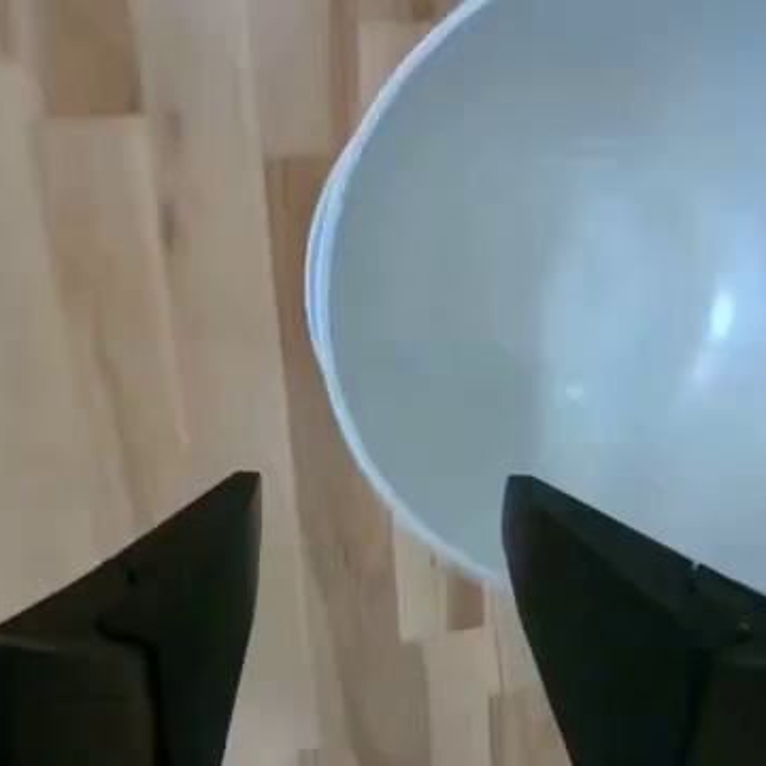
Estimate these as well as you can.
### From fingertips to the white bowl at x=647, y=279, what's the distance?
The fingertips are 17.0 cm from the white bowl at x=647, y=279.

